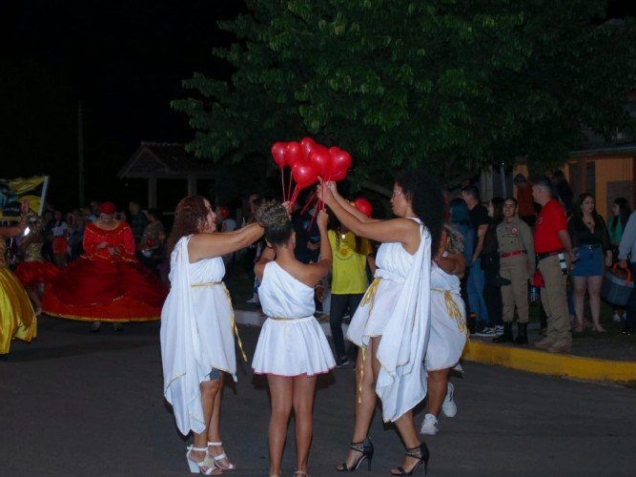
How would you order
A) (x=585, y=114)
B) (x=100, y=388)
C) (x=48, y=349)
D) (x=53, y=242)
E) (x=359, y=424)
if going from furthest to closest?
(x=53, y=242) → (x=585, y=114) → (x=48, y=349) → (x=100, y=388) → (x=359, y=424)

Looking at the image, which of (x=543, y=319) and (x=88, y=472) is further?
(x=543, y=319)

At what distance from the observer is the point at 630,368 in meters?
10.8

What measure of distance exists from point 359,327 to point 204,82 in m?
11.9

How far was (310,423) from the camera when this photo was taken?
6696 millimetres

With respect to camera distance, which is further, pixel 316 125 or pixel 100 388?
pixel 316 125

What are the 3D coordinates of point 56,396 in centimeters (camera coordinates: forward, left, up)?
(993, 246, -149)

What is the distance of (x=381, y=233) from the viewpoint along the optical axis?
22.0 ft

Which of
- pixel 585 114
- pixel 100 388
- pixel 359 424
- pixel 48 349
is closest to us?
pixel 359 424

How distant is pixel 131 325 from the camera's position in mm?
16028

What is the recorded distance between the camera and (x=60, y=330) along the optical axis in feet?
51.0

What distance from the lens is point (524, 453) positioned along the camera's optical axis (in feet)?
25.0

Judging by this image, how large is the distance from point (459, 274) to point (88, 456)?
306 cm

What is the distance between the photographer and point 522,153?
714 inches

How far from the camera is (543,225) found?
38.9 feet

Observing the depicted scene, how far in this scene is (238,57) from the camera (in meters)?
18.3

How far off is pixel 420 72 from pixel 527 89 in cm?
276

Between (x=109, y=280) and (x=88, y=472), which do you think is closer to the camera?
(x=88, y=472)

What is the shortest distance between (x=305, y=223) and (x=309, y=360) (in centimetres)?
829

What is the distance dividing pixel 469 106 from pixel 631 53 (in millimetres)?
2973

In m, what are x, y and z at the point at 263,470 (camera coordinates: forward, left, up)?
(7.21, 0.37, -1.58)

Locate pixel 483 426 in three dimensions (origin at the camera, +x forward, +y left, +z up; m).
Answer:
(8.53, -1.33, -1.51)

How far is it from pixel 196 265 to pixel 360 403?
1.43 m
